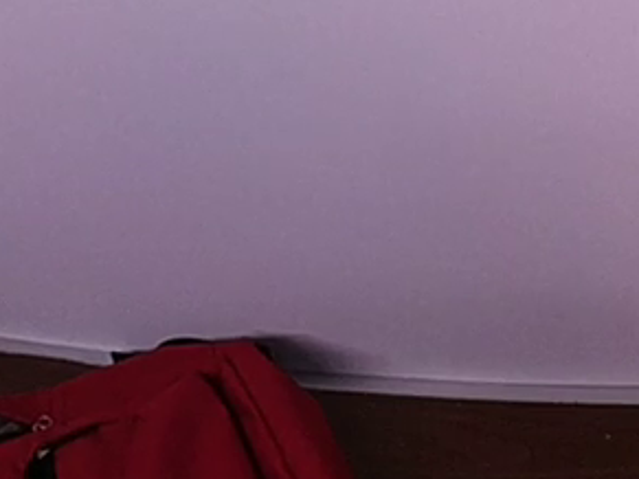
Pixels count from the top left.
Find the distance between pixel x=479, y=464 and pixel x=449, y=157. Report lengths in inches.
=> 9.4 inches
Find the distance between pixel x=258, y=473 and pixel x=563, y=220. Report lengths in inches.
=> 11.4 inches
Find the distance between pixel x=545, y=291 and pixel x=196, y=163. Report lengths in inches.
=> 11.5 inches
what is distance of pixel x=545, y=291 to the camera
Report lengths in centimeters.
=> 57.0 centimeters
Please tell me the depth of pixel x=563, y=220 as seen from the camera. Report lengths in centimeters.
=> 53.2 centimeters
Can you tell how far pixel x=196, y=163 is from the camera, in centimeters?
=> 58.2 centimeters
